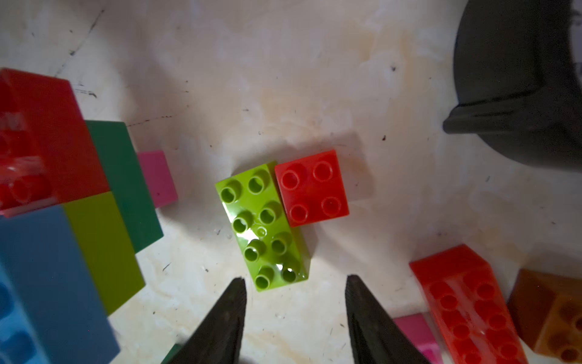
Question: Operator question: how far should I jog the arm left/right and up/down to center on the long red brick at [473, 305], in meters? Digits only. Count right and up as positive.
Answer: (0.087, -0.007)

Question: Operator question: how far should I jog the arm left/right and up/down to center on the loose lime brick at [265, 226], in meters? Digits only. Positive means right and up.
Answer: (-0.015, 0.018)

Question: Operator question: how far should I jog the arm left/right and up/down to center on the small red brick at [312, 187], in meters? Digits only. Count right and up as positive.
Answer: (0.009, 0.039)

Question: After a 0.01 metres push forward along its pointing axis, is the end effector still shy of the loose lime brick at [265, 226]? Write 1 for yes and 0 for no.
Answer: 1

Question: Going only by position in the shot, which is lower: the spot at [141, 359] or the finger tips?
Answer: the spot at [141, 359]

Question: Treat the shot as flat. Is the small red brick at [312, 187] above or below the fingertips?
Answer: above

